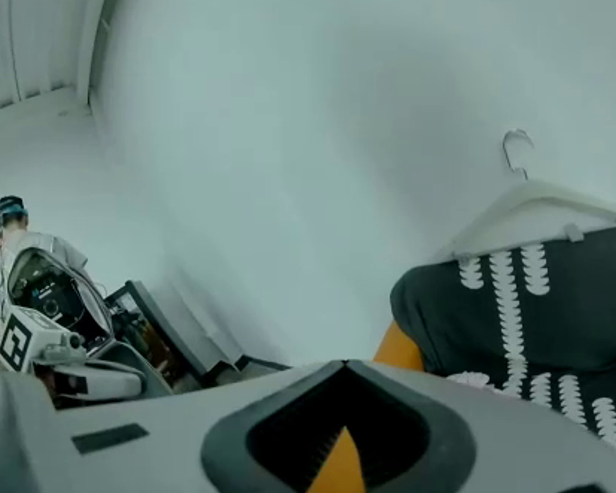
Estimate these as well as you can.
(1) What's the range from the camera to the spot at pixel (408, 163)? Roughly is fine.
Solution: Around 17 inches.
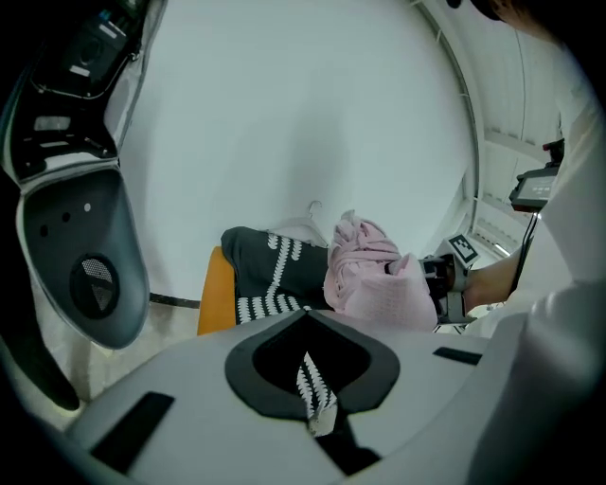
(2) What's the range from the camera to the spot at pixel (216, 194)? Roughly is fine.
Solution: Around 19 inches.
